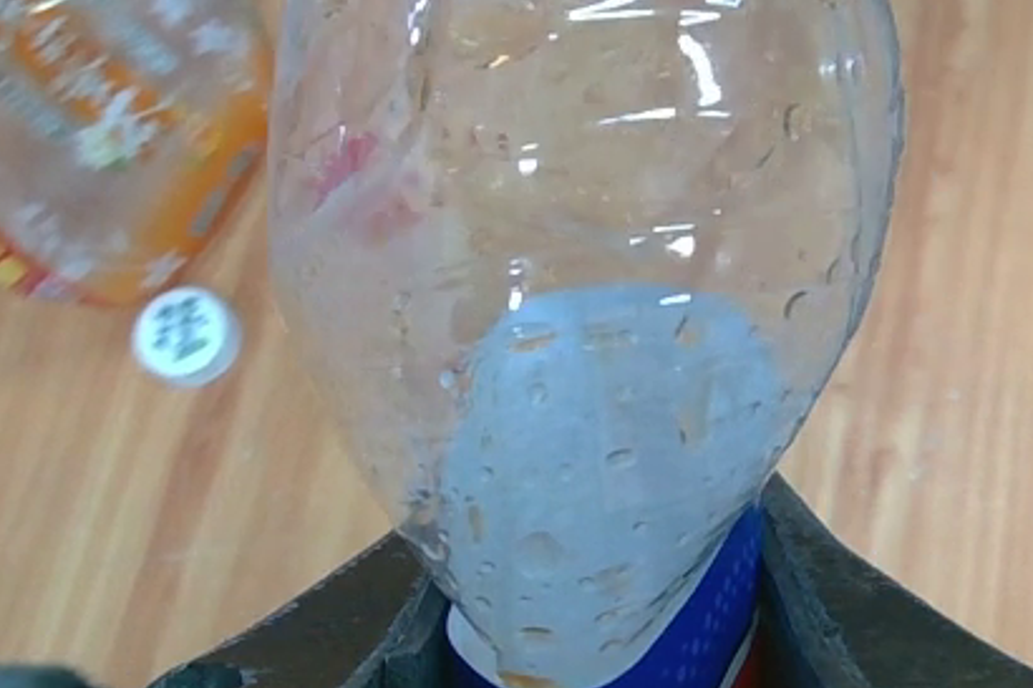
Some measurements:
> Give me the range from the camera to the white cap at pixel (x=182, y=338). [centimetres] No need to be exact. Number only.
34
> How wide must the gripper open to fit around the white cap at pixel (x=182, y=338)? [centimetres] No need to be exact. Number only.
3
